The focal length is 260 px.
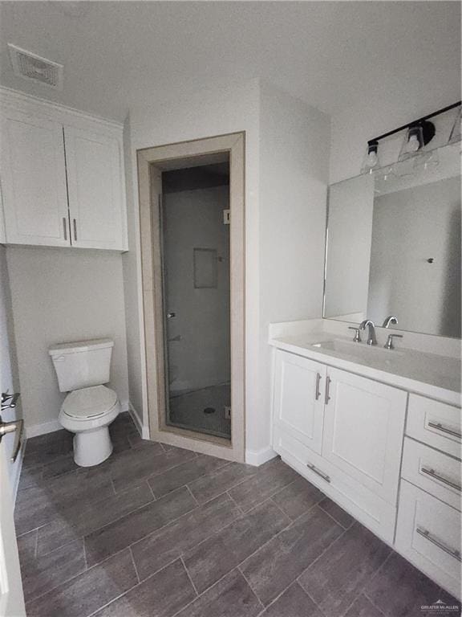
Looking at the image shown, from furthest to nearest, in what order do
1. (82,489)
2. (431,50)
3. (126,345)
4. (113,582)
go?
(126,345)
(82,489)
(431,50)
(113,582)

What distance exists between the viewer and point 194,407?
2590 millimetres

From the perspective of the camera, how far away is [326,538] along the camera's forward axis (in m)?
1.30

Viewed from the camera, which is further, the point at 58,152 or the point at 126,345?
the point at 126,345

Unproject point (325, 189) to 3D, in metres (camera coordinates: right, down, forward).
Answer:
(0.70, -0.88, 1.94)

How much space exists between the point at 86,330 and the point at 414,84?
9.15ft

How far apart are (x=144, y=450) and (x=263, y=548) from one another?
106 cm

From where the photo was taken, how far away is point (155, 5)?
108 centimetres

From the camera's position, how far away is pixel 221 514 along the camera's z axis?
4.70 feet

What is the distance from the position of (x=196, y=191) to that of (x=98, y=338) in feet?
5.74

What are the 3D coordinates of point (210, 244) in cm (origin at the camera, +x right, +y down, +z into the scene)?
(-22, -70, 288)

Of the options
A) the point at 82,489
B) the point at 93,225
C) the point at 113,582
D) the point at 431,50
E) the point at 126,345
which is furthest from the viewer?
the point at 126,345

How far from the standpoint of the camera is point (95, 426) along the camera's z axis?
5.56 ft

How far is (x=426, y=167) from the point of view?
4.84 ft

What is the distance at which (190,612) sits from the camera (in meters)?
1.02

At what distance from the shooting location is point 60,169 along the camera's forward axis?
179 centimetres

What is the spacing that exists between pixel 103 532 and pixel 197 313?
1.95 metres

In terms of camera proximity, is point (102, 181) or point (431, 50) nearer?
point (431, 50)

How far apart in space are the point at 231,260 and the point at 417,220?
111cm

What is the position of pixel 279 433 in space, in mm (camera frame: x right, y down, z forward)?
(328, 842, 1771)

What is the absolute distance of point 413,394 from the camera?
109 centimetres

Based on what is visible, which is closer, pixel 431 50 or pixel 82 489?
pixel 431 50

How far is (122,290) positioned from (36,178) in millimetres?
986
